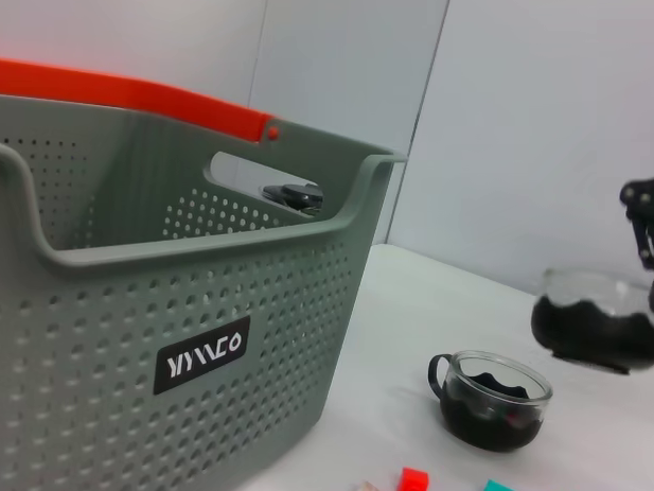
point <377, 396> distance from viewpoint ... 51 centimeters
point <105, 53> distance to camera ... 50 centimeters
depth to point <392, 55> ... 84 centimeters
dist point <105, 53> to point <377, 396> ... 34 centimeters
viewer distance to point <527, 86> ... 89 centimeters
